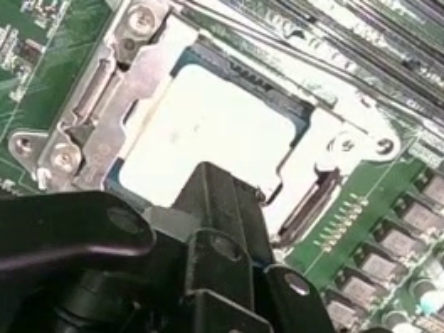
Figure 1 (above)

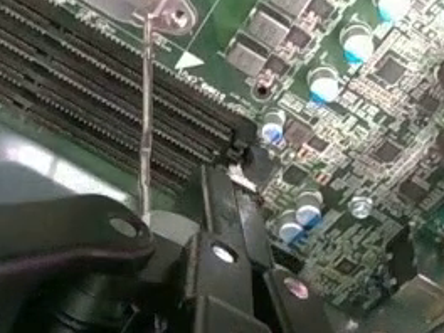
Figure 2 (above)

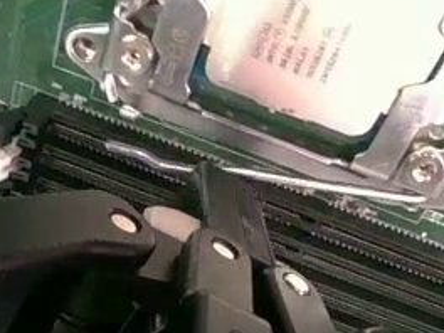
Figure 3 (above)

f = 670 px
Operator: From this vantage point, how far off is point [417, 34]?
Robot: 13.9 centimetres
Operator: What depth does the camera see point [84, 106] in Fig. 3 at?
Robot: 16.8 centimetres
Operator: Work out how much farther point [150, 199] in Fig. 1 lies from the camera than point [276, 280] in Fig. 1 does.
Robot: 7.7 centimetres
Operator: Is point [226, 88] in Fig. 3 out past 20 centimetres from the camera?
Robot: nope
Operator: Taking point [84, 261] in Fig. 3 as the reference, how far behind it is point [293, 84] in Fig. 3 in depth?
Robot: 4.6 centimetres
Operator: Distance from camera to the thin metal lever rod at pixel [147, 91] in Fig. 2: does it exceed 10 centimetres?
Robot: yep
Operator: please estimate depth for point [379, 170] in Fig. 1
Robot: 21.5 centimetres
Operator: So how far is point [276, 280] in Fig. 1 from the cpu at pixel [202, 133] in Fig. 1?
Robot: 7.9 centimetres
